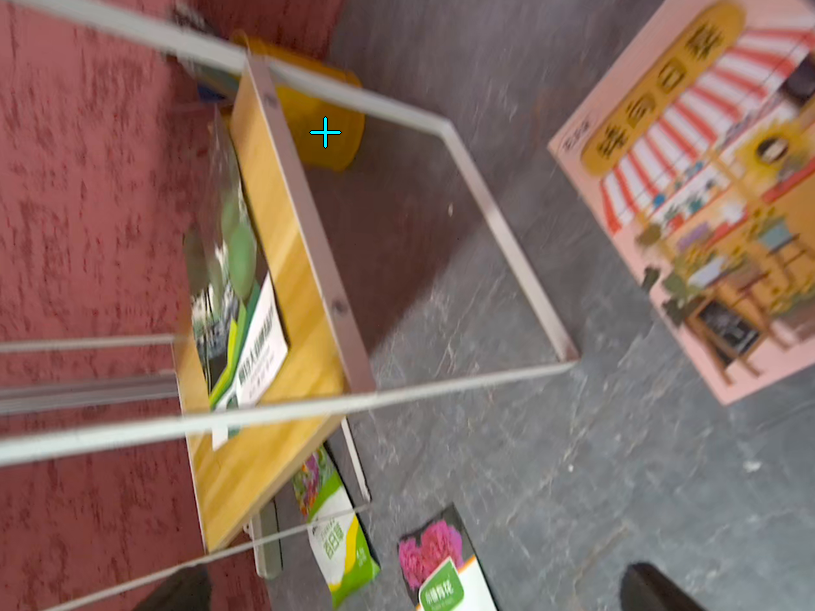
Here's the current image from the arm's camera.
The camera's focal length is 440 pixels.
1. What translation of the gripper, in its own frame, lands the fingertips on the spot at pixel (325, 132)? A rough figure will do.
left 84 mm, up 69 mm, forward 403 mm
